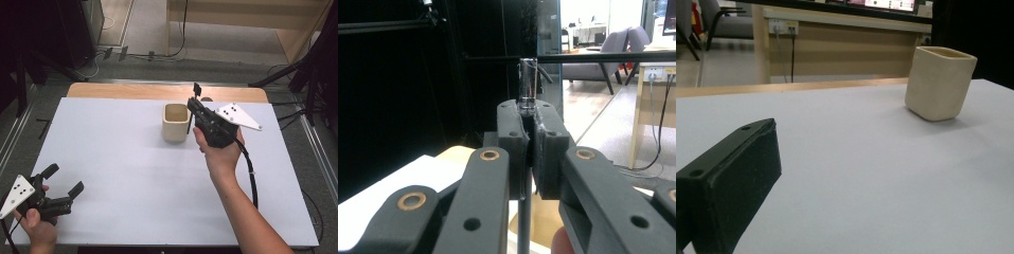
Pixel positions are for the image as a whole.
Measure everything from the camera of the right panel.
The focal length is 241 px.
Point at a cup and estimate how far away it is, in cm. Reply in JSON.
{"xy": [939, 83], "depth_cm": 36.2}
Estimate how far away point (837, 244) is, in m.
0.178
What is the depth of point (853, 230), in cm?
19.1
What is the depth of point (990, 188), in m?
0.264
